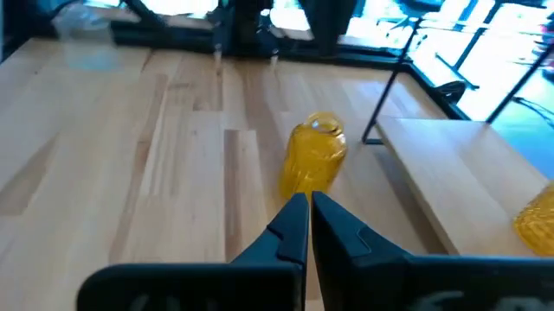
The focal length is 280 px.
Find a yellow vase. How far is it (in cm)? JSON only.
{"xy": [316, 149], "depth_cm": 27.2}
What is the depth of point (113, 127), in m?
0.354
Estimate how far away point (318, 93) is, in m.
0.500
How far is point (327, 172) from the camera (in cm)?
28.4
